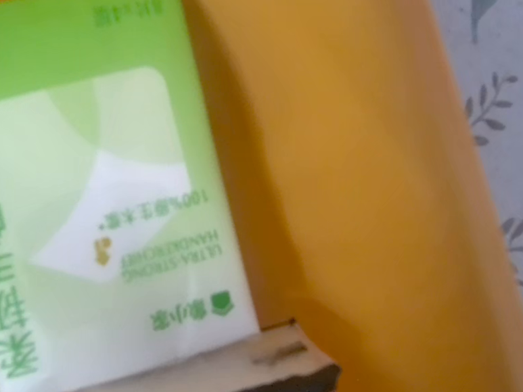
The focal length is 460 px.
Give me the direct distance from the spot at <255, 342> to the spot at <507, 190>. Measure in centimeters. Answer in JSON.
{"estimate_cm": 10.4}
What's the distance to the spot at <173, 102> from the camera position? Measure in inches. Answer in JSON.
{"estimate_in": 3.6}
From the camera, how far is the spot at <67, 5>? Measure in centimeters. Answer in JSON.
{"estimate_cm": 8.8}
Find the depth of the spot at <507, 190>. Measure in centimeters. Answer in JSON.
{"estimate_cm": 15.3}
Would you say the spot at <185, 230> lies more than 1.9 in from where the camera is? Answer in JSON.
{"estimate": true}
